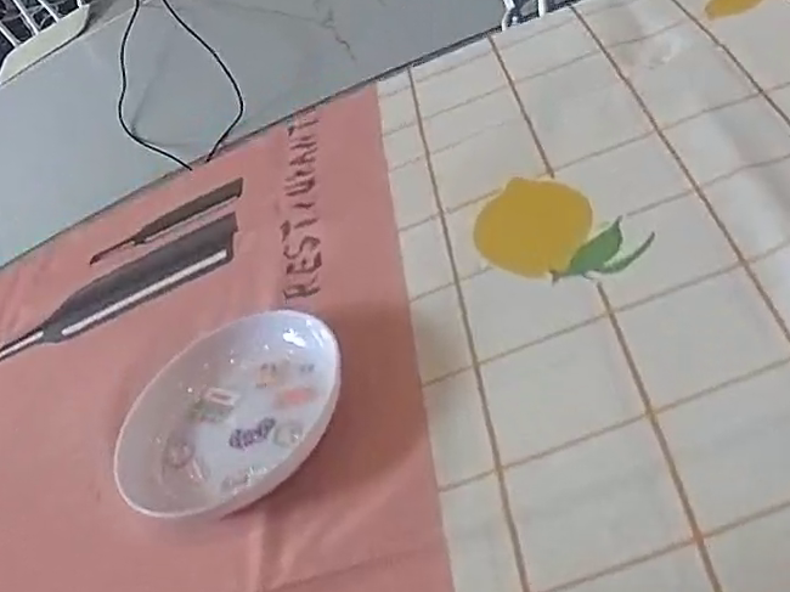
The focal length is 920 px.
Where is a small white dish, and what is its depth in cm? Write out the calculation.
Pixel: (229, 421)
Edges: (125, 500), (334, 337)
Span in pixels = sqrt((334 - 125)^2 + (500 - 337)^2) = 265 px
Physical span ≈ 9.8 cm
Depth = focal length * physical span / span in pixels = 920 * 9.8 / 265 = 34.0 cm
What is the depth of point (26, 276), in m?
0.516
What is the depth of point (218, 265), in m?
0.427
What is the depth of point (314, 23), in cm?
135.4
